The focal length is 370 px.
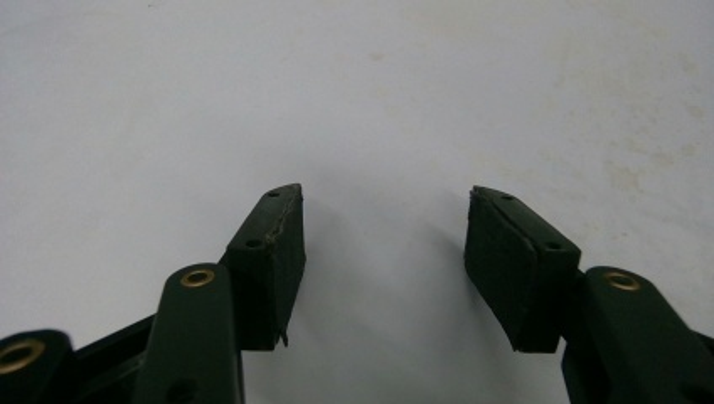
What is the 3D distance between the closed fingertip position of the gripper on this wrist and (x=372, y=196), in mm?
13

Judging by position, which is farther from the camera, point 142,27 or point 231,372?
point 142,27

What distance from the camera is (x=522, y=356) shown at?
9.8 cm

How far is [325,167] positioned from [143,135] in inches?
2.66

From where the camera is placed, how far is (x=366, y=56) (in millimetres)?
155

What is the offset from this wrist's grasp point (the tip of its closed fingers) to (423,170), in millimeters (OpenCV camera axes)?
(14, -17, 15)

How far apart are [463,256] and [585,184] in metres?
0.053

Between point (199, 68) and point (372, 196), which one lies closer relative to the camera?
point (372, 196)

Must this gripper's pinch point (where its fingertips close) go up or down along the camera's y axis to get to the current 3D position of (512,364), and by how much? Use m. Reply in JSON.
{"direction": "down", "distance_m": 0.037}

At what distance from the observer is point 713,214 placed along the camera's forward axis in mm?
121

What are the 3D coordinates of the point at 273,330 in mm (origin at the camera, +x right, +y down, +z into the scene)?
(-16, 24, 69)

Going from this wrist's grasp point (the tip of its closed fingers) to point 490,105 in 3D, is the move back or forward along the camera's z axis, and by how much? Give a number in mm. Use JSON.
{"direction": "forward", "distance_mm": 31}

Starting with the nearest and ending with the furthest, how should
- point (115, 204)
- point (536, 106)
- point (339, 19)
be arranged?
point (115, 204), point (536, 106), point (339, 19)

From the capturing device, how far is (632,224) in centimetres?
11.9

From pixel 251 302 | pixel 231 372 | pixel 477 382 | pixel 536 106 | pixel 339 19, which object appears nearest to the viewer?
pixel 231 372

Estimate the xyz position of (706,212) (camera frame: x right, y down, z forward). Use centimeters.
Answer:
(11.7, 0.4, 12.2)

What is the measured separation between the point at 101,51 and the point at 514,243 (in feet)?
0.576

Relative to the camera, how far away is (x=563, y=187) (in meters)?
0.125

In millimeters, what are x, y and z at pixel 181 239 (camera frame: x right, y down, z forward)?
(-54, 12, 112)

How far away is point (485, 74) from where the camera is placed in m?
0.151

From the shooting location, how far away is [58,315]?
0.101 metres

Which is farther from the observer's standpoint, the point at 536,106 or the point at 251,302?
the point at 536,106

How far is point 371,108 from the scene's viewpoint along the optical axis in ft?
0.461

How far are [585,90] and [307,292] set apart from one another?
136 millimetres

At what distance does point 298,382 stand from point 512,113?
0.120m

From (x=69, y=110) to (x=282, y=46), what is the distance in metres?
0.085

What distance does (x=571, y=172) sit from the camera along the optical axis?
0.128 metres
